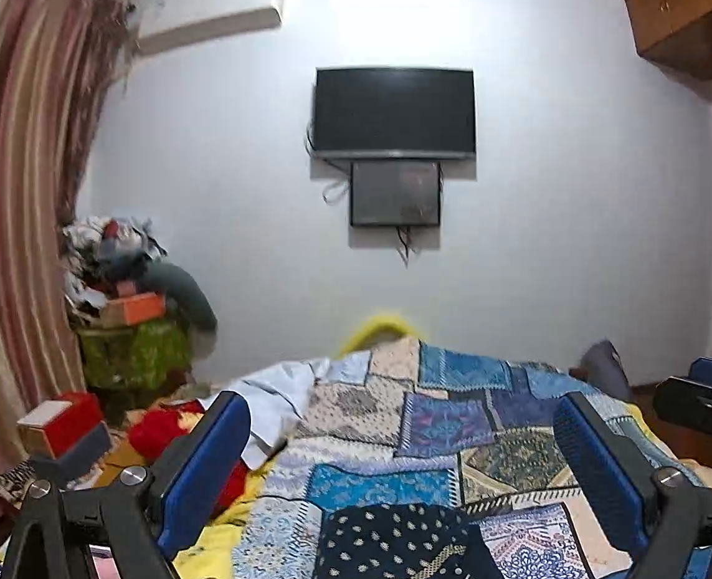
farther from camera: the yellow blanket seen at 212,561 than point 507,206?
no
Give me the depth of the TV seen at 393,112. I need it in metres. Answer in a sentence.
Measured from the camera, the TV seen at 393,112 is 1.59 m away.
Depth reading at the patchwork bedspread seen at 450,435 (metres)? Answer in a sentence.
The patchwork bedspread seen at 450,435 sits 0.74 m from the camera.
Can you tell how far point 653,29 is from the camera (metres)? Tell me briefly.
Point 653,29 appears at a camera distance of 1.27 m.
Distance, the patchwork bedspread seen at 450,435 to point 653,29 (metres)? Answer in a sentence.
The segment joining the patchwork bedspread seen at 450,435 and point 653,29 has a length of 2.35 m.
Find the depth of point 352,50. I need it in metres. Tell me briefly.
The scene depth at point 352,50 is 1.61 m.
